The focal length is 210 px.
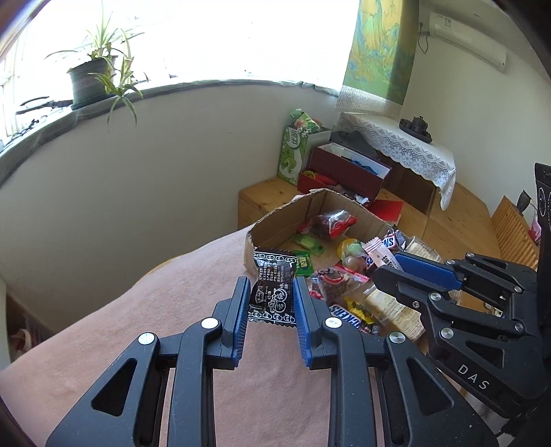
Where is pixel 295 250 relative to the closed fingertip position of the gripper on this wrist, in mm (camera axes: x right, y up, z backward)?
(33, 4, -159)

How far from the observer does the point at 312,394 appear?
16.0cm

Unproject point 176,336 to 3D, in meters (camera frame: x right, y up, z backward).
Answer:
(-0.039, -0.045, -0.073)

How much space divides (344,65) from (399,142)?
469mm

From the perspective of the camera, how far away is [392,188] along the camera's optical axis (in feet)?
4.123

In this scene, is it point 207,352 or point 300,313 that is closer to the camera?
point 207,352

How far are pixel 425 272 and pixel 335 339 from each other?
94 millimetres

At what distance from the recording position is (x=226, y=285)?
24.6 centimetres

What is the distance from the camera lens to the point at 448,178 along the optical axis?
722 mm

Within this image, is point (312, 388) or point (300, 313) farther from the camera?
point (312, 388)

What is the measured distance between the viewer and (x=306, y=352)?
0.225ft

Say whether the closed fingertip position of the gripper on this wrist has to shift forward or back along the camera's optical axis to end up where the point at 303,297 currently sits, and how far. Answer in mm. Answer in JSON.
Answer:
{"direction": "back", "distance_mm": 33}

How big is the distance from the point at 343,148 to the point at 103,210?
3.105 ft

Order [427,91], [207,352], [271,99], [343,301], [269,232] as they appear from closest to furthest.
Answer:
1. [207,352]
2. [343,301]
3. [269,232]
4. [271,99]
5. [427,91]

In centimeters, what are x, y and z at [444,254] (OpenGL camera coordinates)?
(77.0, -12.0, -70.6)

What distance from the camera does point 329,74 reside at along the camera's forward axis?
79.1 cm

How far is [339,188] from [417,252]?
2.037 ft

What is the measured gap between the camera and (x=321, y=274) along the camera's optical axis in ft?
0.726

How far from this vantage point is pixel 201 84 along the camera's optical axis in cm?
46.4

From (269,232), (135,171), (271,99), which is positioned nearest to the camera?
(269,232)

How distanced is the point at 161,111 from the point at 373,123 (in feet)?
3.241

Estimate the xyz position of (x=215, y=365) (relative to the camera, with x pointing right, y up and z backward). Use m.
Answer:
(-0.021, -0.052, -0.065)

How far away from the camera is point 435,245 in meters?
0.743

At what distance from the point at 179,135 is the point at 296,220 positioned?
0.441m

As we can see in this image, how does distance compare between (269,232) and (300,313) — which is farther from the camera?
(269,232)

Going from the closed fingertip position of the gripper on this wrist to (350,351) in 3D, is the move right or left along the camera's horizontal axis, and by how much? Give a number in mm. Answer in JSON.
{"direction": "right", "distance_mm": 27}

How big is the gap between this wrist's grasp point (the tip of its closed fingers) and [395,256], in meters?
0.092
